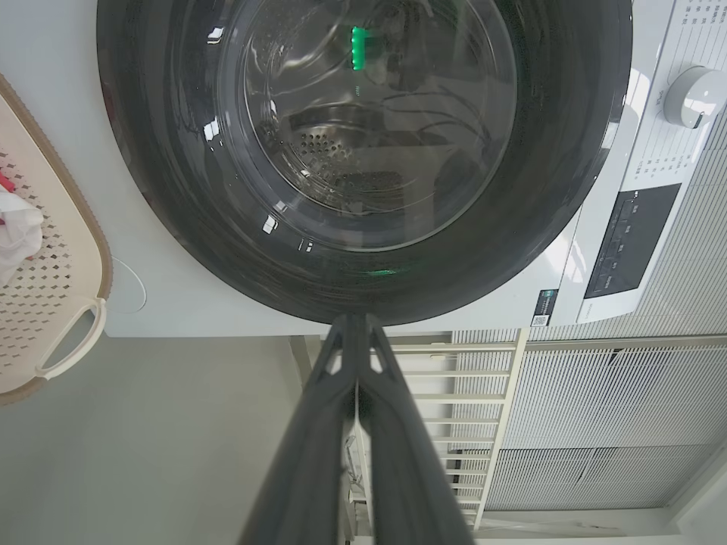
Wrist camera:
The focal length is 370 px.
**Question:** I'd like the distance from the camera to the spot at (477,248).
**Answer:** 0.422 metres

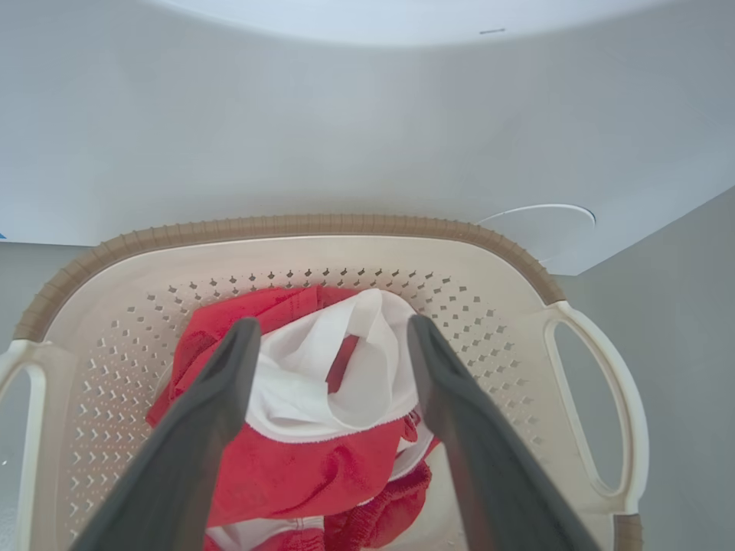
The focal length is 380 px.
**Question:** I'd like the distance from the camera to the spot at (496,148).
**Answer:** 0.210 metres

